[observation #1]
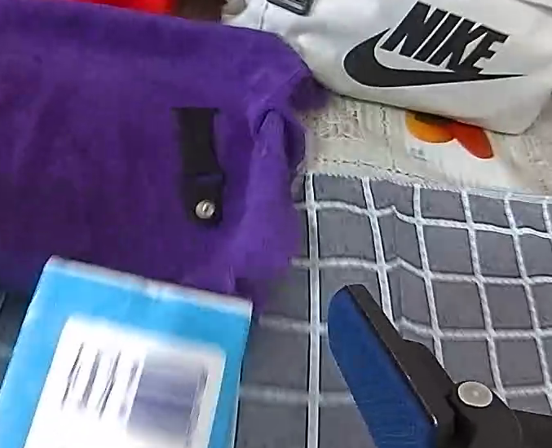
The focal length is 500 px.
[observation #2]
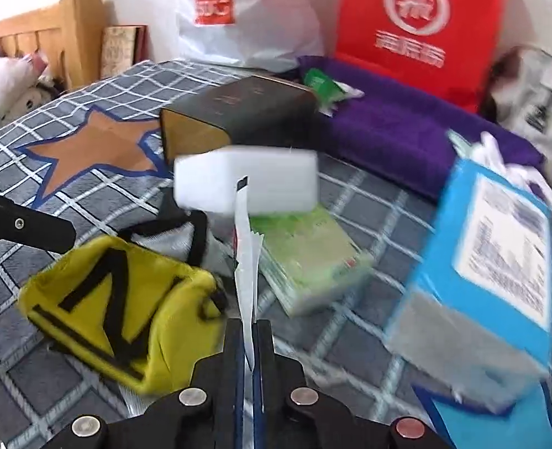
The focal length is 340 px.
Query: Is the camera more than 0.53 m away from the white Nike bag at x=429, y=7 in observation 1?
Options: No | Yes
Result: No
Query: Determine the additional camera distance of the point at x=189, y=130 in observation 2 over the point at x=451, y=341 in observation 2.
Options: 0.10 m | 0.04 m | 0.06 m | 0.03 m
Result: 0.10 m
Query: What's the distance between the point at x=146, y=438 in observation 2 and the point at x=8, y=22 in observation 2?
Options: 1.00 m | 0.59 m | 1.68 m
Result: 1.68 m
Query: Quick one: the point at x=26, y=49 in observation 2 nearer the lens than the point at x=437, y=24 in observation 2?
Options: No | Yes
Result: No
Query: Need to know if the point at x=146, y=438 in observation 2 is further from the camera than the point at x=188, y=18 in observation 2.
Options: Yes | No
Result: No
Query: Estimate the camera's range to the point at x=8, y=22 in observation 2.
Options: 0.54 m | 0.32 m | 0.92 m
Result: 0.92 m
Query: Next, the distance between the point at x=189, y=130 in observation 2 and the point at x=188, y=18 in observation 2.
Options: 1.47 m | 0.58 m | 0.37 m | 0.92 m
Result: 0.37 m
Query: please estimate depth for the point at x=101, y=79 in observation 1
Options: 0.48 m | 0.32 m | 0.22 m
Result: 0.32 m
